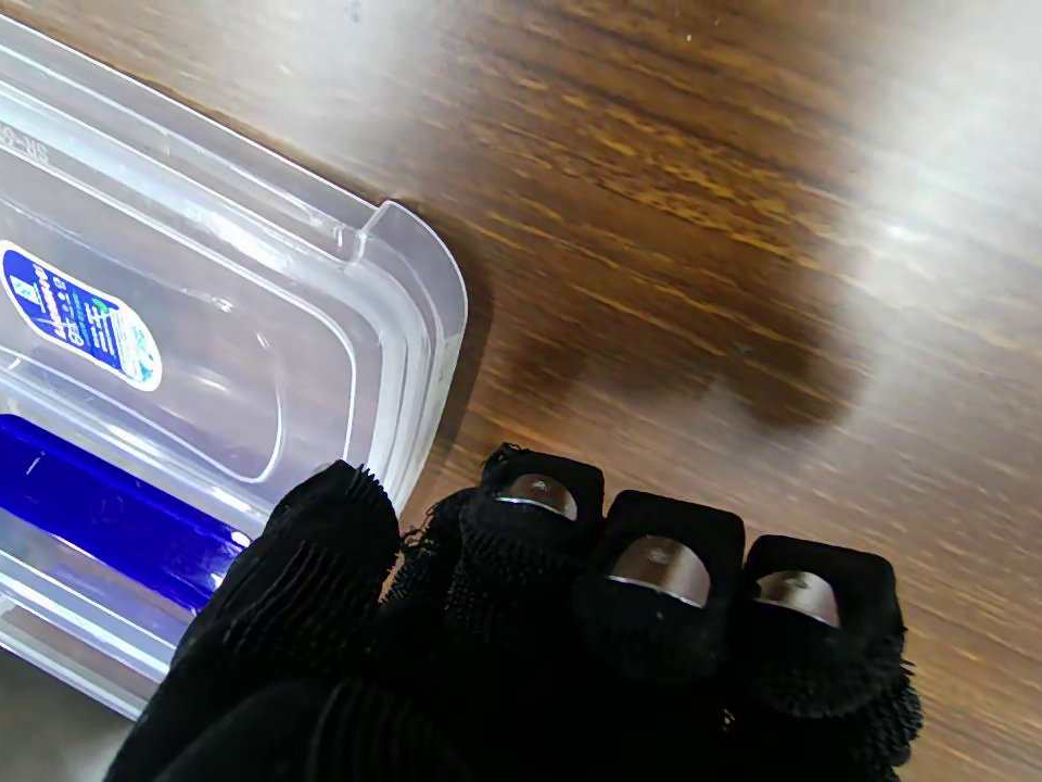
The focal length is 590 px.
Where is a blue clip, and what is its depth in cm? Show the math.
Location: (17, 465)
Opposite edges: (49, 532), (91, 454)
Apparent size = √((91 − 49)² + (532 − 454)²) = 89 px
Physical size ≈ 3.0 cm
Distance from the camera = focal length × physical size ÷ apparent size = 590 × 3.0 ÷ 89 = 19.9 cm
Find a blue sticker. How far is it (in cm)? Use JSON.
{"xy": [79, 318], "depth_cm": 17.0}
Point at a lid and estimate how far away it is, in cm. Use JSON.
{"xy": [205, 311], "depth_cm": 14.9}
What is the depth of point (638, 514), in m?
0.102
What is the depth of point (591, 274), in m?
0.115
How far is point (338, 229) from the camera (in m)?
0.120
